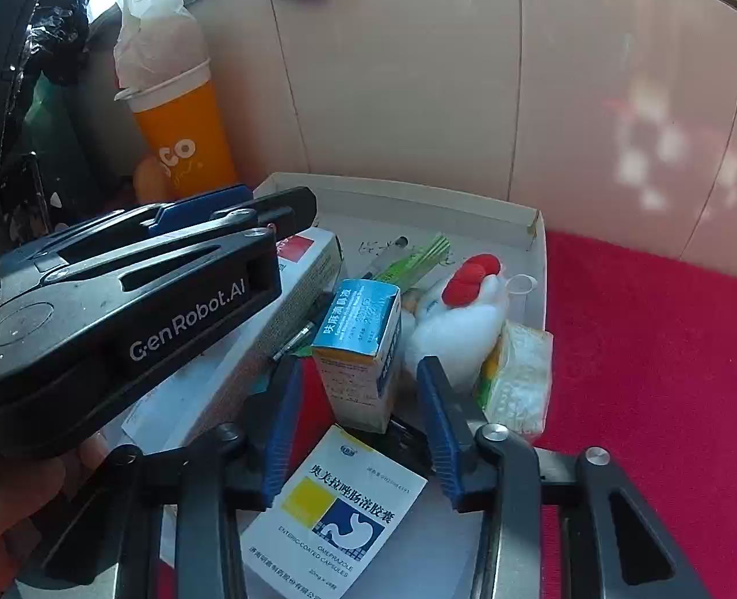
I'd like the distance from the camera to point x=640, y=339.
21.3 centimetres
How far does point x=411, y=327 lie from the point of view of this shot?
15.4 centimetres
Check whether point x=531, y=109 lies at a greater depth than point x=514, y=199. Yes or no?
No
Now find how far point x=237, y=215 is from point x=576, y=96.
25.7 centimetres
Along the camera's optical axis, how much farther is point x=309, y=96 than point x=576, y=96?
7.8 centimetres
How far into the scene is point x=237, y=215, counting from the camera?
9.3 centimetres
Not the pixel distance, the real one: how far is point x=514, y=199 from point x=640, y=339?
16.5 centimetres
